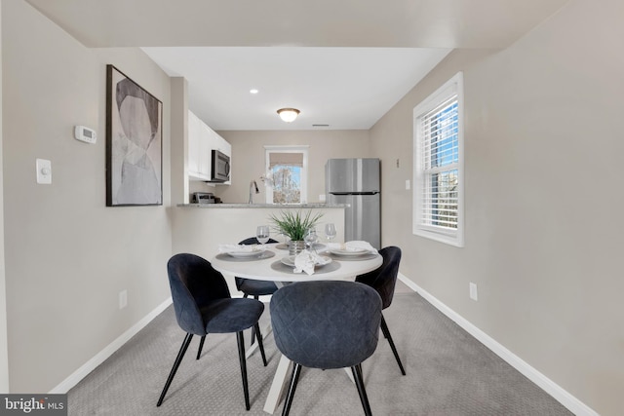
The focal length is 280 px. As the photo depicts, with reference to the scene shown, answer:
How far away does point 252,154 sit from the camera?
5172 millimetres

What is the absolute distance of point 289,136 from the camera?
517 centimetres

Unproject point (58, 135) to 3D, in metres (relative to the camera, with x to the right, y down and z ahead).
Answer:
(-1.38, -0.39, 1.55)

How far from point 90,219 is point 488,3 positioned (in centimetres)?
255

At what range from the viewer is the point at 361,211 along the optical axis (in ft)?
14.8

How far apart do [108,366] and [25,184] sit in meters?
1.22

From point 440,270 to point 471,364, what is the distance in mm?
1032

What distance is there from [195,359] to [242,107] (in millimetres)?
3099

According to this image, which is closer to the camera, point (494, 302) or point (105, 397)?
point (105, 397)

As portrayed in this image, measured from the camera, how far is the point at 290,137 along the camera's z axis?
204 inches

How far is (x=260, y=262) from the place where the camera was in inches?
61.9

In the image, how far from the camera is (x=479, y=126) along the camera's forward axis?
2.15 m

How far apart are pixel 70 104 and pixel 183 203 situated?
56.1 inches

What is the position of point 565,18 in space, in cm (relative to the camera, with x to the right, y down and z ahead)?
(130, -97, 145)

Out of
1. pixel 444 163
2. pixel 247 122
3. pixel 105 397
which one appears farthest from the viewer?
pixel 247 122

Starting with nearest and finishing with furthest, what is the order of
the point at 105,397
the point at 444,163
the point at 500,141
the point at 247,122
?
the point at 105,397 < the point at 500,141 < the point at 444,163 < the point at 247,122

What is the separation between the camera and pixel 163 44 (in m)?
1.72

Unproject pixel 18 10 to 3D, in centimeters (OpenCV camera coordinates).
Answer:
(-136, -91, 131)

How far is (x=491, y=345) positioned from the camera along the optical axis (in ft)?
6.56

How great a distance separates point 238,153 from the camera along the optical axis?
5.18 meters

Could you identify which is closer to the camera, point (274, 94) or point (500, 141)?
point (500, 141)

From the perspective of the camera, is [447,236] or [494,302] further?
[447,236]

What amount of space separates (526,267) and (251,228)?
2308 millimetres
